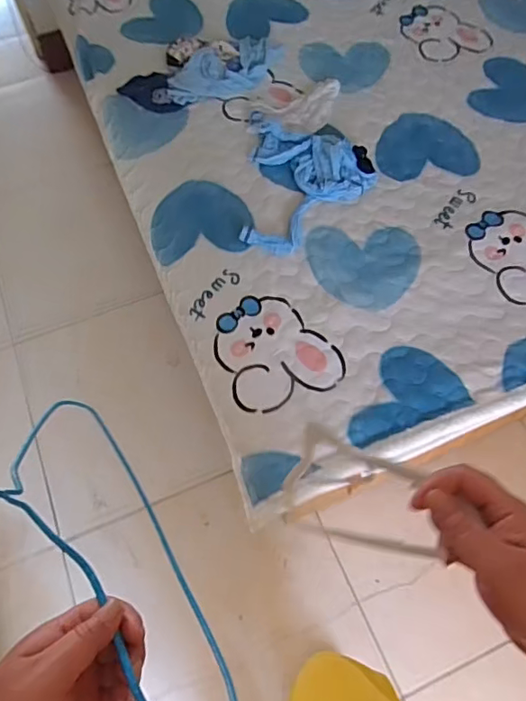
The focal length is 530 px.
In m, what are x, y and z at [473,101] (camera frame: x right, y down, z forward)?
(0.545, -0.645, 1.381)

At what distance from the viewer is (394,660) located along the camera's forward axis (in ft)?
3.842

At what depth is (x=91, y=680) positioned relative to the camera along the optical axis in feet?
1.160

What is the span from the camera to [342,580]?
4.116ft

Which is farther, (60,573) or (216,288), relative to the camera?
(60,573)

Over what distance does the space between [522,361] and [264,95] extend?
928mm

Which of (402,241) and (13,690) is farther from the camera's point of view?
(402,241)

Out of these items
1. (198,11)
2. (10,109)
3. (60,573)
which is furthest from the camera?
(10,109)

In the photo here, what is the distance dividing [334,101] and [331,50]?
8.13 inches

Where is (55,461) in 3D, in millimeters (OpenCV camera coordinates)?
(-535, 286, 1374)

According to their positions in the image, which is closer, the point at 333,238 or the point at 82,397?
the point at 333,238

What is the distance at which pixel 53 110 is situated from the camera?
6.924 ft

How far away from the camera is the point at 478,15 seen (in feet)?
5.072

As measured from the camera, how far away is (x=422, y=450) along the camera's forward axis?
0.958m

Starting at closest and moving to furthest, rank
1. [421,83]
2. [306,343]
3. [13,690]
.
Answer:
[13,690] → [306,343] → [421,83]

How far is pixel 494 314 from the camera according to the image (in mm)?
1087

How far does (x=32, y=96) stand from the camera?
209.7 cm

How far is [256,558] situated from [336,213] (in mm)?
825

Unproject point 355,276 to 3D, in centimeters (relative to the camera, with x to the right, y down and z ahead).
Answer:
(19.6, -15.8, 113.1)

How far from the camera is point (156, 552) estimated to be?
1274mm

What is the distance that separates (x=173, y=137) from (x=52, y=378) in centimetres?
74.9

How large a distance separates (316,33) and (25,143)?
116.8cm

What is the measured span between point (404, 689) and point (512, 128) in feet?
4.398
